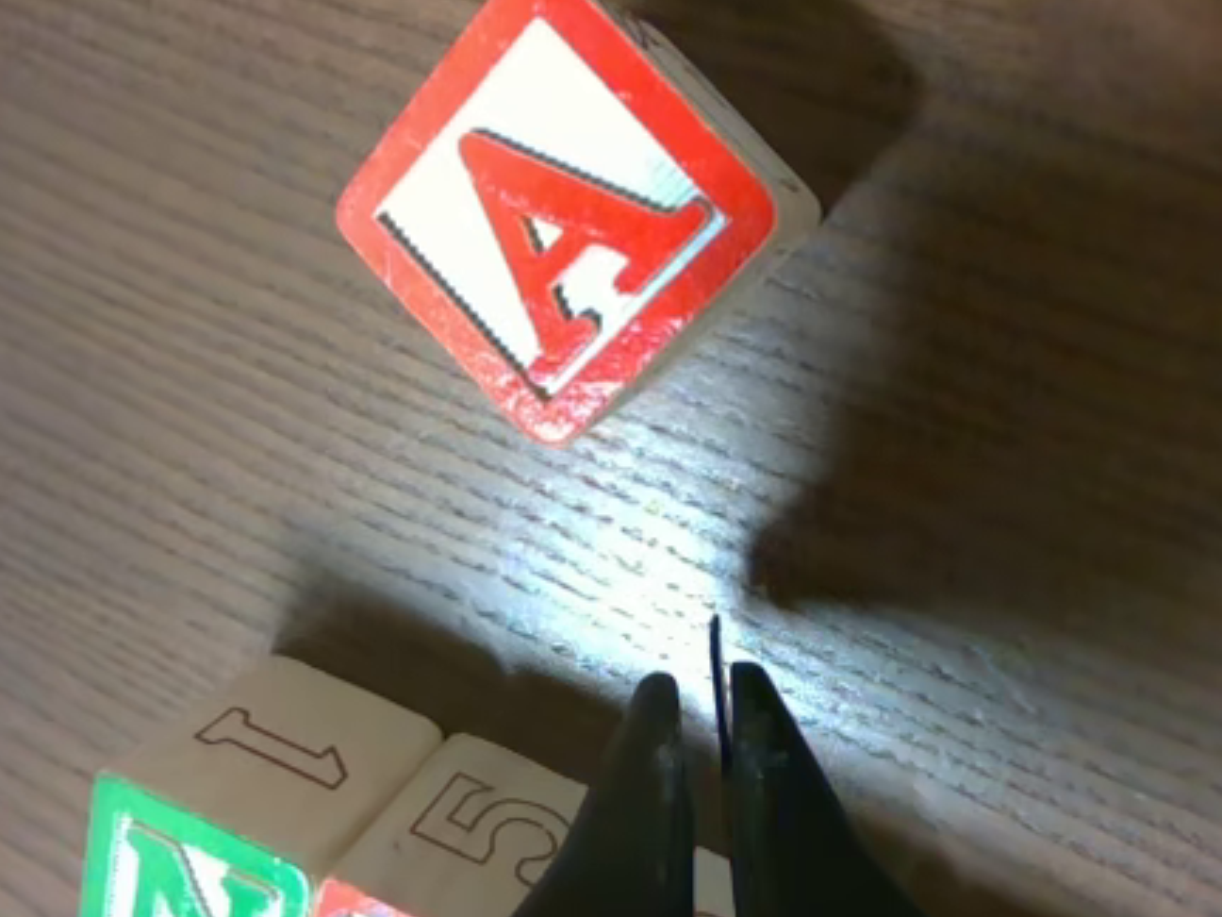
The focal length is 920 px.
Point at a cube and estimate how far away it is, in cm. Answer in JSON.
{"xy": [569, 202], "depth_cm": 7.6}
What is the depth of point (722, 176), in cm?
7.2
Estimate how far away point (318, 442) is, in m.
0.123
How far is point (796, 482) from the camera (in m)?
0.107
